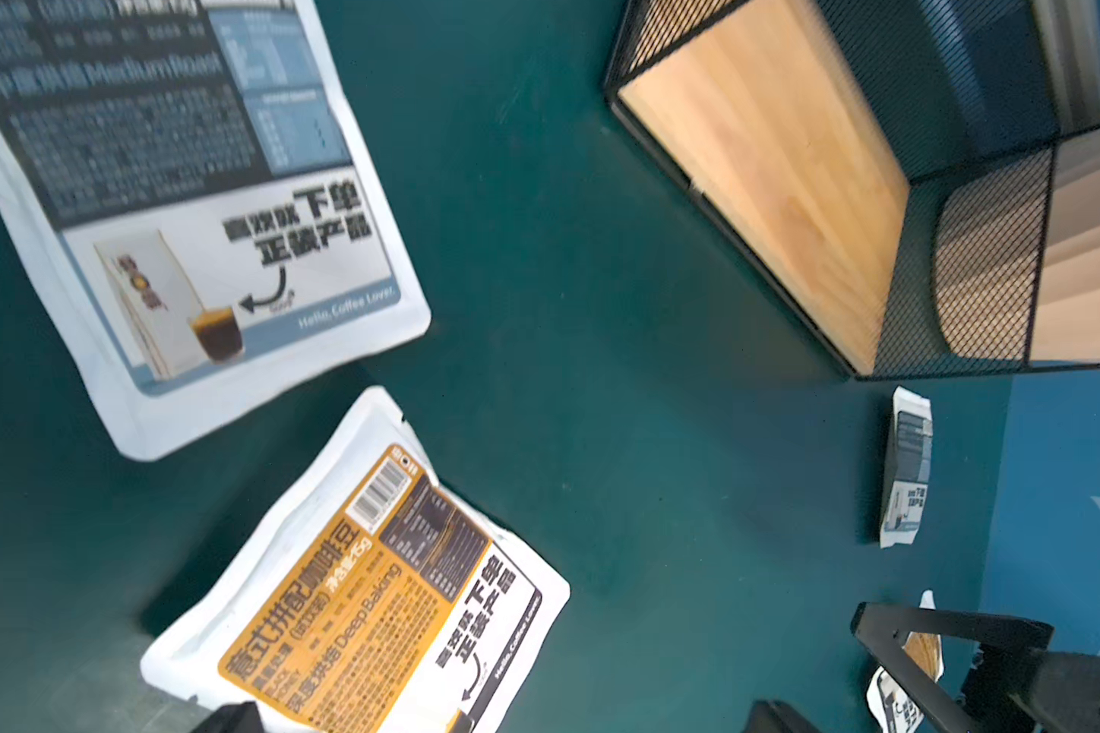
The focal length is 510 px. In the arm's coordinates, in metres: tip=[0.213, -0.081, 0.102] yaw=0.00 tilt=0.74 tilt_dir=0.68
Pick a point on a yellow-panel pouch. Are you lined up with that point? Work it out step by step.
Yellow-panel pouch: at (367, 605)
Where the gripper would land if lowered straight down: (356, 574)
Offset right in the picture ~ 0.004 m
Offset up in the picture ~ -0.010 m
Picture right, in the arm's axes = (cos(yaw), sin(yaw)) = (cos(0.00), sin(0.00)) = (1.000, 0.000)
Picture up, in the arm's axes = (-sin(yaw), cos(yaw)) = (0.000, 1.000)
Move = offset right * picture right + offset up * picture up = 0.004 * (1.000, 0.000) + (-0.010) * (0.000, 1.000) = (0.004, -0.010) m
Goal = tip + move = (0.213, -0.081) + (0.004, -0.010) = (0.217, -0.091) m
Length of the move = sqrt(0.004**2 + (-0.010)**2) = 0.011 m
Lined up (within 0.02 m)? 0.011 < 0.02, so yes
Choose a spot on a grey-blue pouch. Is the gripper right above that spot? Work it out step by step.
Grey-blue pouch: at (154, 165)
Where the gripper would land if lowered straight down: (356, 574)
Offset right in the picture ~ -0.050 m
Offset up in the picture ~ 0.109 m
Picture right, in the arm's axes = (cos(yaw), sin(yaw)) = (cos(0.00), sin(0.00)) = (1.000, 0.000)
Picture up, in the arm's axes = (-sin(yaw), cos(yaw)) = (0.000, 1.000)
Move = offset right * picture right + offset up * picture up = -0.050 * (1.000, 0.000) + 0.109 * (0.000, 1.000) = (-0.050, 0.109) m
Goal = tip + move = (0.213, -0.081) + (-0.050, 0.109) = (0.163, 0.028) m
Length of the move = sqrt((-0.050)**2 + 0.109**2) = 0.120 m
Lined up (within 0.02 m)? 0.120 >= 0.02, so no
